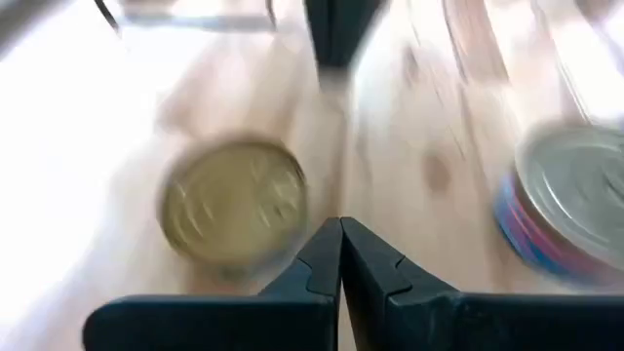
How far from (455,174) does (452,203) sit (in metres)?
0.024

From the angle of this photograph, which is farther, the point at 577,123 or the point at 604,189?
the point at 577,123

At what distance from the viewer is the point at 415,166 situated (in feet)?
0.743

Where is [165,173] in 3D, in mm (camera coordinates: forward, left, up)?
(237, 112, 4)

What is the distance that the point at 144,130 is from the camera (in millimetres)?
264

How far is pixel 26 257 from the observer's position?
205mm

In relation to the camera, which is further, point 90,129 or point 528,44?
point 528,44

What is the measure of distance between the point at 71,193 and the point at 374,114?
0.239 m

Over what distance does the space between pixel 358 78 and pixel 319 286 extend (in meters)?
0.252

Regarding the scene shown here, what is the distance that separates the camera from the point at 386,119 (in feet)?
0.831

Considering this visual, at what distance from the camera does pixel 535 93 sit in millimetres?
258

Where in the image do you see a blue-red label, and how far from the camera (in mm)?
(534, 231), 161 mm

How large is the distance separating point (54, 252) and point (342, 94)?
0.790 feet

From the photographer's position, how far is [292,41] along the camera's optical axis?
322 mm

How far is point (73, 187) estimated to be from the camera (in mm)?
235

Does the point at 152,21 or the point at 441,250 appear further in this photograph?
the point at 152,21

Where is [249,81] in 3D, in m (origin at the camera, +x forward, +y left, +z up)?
(0.291, 0.060, 0.089)

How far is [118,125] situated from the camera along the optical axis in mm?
269
